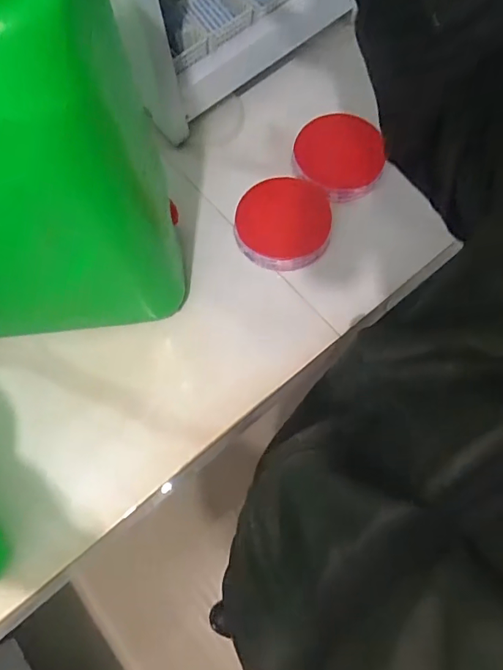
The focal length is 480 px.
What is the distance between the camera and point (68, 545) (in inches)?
20.06

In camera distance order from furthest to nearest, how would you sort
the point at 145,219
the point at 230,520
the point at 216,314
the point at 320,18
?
the point at 230,520 > the point at 320,18 > the point at 216,314 > the point at 145,219

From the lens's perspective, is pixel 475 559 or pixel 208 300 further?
pixel 208 300

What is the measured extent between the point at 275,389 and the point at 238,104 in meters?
0.416

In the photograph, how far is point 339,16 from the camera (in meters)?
0.690

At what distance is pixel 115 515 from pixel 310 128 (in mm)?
536

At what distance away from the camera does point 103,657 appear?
1.219 m

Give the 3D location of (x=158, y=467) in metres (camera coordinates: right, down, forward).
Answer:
(-0.104, 0.147, 0.533)

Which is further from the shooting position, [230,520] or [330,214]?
[230,520]

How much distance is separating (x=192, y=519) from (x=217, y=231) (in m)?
1.009

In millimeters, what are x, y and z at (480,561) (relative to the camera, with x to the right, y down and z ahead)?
(92, 91, 198)

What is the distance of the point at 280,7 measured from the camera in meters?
0.637

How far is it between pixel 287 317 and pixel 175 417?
7.01 inches

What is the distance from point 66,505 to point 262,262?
357 millimetres

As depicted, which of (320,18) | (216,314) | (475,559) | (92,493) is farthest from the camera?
(320,18)

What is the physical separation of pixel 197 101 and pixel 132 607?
1247 millimetres

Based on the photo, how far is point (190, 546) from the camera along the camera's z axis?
4.479 ft

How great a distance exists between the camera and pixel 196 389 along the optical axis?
0.559 meters

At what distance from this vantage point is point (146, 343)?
57.1 centimetres

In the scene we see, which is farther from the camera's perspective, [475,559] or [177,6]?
[177,6]

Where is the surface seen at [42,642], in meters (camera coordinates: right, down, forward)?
(-0.515, 0.758, 1.175)

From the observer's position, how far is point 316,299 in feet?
1.949

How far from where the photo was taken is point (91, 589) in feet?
4.107
